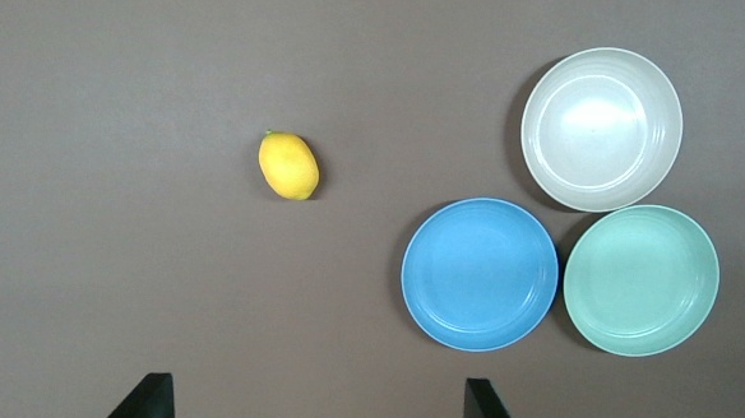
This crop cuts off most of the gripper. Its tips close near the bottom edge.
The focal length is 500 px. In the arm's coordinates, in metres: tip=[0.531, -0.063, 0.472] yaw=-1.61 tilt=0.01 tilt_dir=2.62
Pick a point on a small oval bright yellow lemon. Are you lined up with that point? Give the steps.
Small oval bright yellow lemon: at (287, 166)
Where the gripper would land: (344, 229)
Offset right in the picture: about -0.063 m
Offset up in the picture: about 0.082 m
Picture right, in the arm's axes = (cos(yaw), sin(yaw)) = (cos(-1.61), sin(-1.61)) = (-0.039, -0.999)
Picture up, in the arm's axes = (-sin(yaw), cos(yaw)) = (0.999, -0.039)
Move = offset right * picture right + offset up * picture up = -0.063 * (-0.039, -0.999) + 0.082 * (0.999, -0.039) = (0.084, 0.060) m
Goal = tip + move = (0.531, -0.063) + (0.084, 0.060) = (0.615, -0.003) m
Length of the move = sqrt(0.084^2 + 0.060^2) = 0.103 m
Lined up (within 0.02 m)? 0.103 >= 0.02, so no
